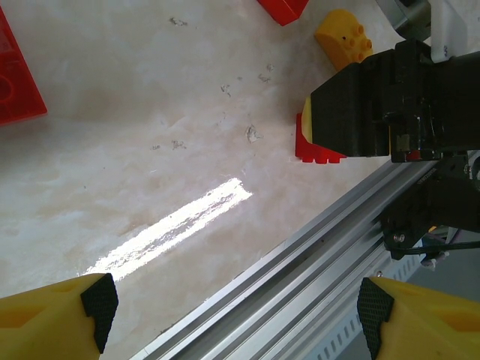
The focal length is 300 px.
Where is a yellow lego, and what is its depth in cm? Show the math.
Position in the image: (344, 34)
Opposite edges: (324, 50), (362, 25)
Apparent span = sqrt((362 - 324)^2 + (50 - 25)^2) = 45 px
Real span ≈ 3.8 cm
Distance = focal length * real span / apparent span = 300 * 3.8 / 45 = 25.3 cm
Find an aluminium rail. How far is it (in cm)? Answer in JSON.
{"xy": [315, 256], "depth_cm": 29.7}
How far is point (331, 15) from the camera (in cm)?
26.0
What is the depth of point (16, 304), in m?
0.071
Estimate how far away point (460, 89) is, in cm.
15.8
